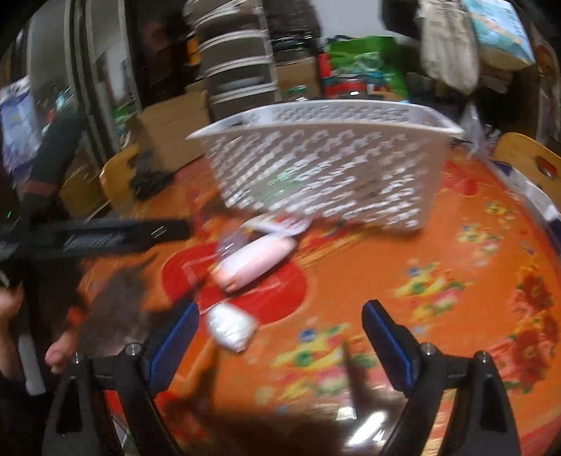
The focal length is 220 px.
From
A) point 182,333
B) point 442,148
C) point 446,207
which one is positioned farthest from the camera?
point 446,207

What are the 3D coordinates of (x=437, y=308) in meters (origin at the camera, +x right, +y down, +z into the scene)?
(0.136, 0.067, 0.149)

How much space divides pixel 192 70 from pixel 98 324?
140.2 centimetres

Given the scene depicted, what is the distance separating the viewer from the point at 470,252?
0.184 meters

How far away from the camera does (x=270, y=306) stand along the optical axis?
7.39 inches

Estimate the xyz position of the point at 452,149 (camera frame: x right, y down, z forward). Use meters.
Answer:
(0.461, -0.219, 0.441)

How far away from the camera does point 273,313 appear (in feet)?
0.595

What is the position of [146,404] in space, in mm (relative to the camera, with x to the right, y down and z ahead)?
(-40, 52, 41)

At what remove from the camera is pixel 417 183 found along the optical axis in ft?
0.581

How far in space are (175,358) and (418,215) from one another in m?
0.236

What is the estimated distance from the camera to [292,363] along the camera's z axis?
0.142m

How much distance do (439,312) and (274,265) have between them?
16.7 cm

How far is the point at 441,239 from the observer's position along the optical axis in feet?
0.690

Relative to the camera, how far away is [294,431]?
0.327ft

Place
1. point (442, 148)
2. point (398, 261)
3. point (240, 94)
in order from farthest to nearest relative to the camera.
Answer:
point (240, 94)
point (398, 261)
point (442, 148)

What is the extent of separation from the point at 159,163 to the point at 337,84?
1.869 ft

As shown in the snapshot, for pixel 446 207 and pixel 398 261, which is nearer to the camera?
pixel 398 261

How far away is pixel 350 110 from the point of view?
331mm

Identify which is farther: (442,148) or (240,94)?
(240,94)

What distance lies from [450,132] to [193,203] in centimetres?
38.7

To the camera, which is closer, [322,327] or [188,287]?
[322,327]

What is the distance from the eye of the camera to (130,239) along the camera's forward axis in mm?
108

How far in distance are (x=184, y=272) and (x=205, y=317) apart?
75 mm
